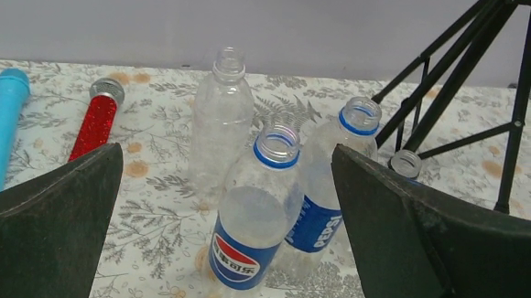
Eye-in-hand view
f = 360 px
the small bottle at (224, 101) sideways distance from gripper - Left: 0.006 m
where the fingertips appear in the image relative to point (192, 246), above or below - Above
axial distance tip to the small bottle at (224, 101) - 0.154 m
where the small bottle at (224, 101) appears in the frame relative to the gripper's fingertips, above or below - Above
